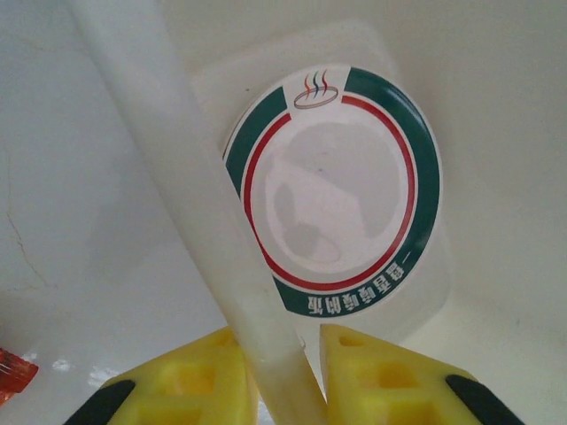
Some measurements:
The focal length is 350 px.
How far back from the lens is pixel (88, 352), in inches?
The estimated depth of pixel (88, 352) from the camera is 8.8 inches.

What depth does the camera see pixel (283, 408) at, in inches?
Along the camera's viewing axis, pixel (283, 408) is 3.1 inches out.

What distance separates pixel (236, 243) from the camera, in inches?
Pixel (236, 243) has a depth from the camera of 2.8 inches.

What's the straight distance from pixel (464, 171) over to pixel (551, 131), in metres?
Straight-line distance, pixel (464, 171) to pixel (551, 131): 0.071 metres.

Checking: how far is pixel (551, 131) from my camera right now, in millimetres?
Pixel (551, 131) has a depth from the camera of 204 millimetres.

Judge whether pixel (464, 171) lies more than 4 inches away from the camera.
Yes

